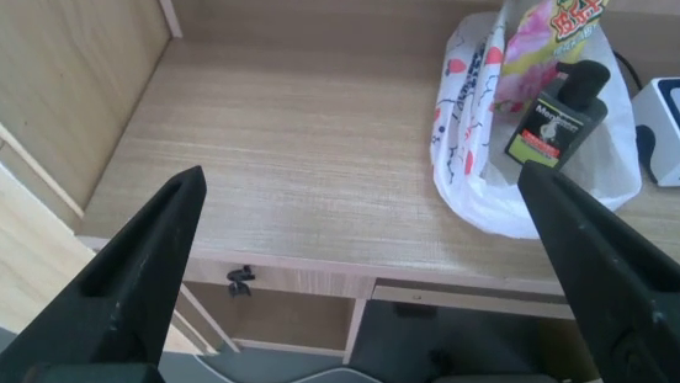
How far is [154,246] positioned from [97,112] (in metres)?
0.397

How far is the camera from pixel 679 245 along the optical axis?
0.426 metres

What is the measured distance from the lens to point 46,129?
1.131 feet

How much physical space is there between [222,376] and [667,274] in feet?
3.286

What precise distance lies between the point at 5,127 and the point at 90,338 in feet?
1.065

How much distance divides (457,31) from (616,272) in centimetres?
50.0

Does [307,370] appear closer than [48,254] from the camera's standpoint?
No

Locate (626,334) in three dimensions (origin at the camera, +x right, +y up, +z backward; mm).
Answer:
(59, -29, -86)

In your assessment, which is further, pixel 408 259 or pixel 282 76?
pixel 282 76

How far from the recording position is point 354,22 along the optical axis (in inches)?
23.60

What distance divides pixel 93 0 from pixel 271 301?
0.702 metres

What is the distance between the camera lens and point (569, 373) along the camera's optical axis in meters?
0.906

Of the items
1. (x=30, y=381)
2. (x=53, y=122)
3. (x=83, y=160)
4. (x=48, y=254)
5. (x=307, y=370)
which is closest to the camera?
(x=30, y=381)

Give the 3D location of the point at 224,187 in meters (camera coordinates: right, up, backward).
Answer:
(-0.121, 0.004, -0.426)

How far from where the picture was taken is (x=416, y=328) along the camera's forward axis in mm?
1022

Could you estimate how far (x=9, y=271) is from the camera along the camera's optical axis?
52.8 centimetres

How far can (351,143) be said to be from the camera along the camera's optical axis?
18.51 inches

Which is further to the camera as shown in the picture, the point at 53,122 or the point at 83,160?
the point at 83,160

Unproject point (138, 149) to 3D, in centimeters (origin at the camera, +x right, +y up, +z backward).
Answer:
(-22.5, 4.7, -44.8)

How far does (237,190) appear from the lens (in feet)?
1.396

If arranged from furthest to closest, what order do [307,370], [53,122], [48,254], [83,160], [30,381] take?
[307,370] → [48,254] → [83,160] → [53,122] → [30,381]

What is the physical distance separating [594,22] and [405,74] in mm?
209

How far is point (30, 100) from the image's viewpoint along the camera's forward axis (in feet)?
1.065
